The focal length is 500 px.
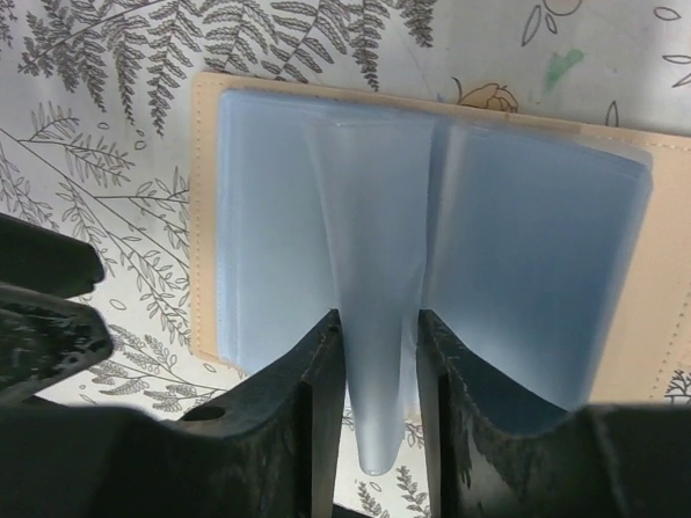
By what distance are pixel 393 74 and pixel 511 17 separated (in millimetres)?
35

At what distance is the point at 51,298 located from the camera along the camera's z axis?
111 millimetres

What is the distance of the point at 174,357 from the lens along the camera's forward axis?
20.9 centimetres

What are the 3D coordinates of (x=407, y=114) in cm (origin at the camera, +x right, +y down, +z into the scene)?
(1.8, -4.2, 14.4)

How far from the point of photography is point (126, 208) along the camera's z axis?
19.6 cm

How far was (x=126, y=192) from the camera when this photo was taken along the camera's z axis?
0.636 feet

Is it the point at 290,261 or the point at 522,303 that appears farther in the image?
the point at 290,261

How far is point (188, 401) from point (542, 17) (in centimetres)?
19.0

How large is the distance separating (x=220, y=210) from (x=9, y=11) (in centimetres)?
10.7

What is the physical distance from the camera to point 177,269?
0.195 meters

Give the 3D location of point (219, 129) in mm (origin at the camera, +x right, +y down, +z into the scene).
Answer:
(-41, -43, 170)

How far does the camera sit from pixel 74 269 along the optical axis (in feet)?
0.537

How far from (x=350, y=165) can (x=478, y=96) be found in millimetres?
41

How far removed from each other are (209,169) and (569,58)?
4.69 inches

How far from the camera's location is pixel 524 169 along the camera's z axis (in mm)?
134

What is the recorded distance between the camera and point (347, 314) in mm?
160

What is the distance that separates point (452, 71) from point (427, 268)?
57 millimetres

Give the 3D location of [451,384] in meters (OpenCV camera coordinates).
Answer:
(0.019, 0.022, 0.088)

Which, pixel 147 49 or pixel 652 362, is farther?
pixel 147 49

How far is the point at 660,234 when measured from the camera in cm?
13.0

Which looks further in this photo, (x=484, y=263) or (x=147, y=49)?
(x=147, y=49)
